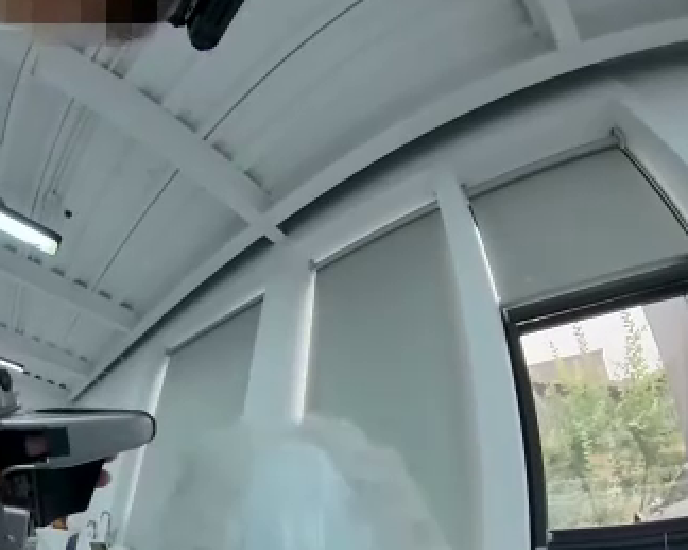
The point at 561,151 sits 1.33 m from the camera.
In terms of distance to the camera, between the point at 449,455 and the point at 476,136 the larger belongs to the point at 476,136.
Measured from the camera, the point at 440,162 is 1.48 m away.
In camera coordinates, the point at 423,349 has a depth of 1.18 m.
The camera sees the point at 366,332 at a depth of 1.39 m.
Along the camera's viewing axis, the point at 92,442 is 0.15 m out.
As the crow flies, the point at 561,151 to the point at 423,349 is 1.05 m.
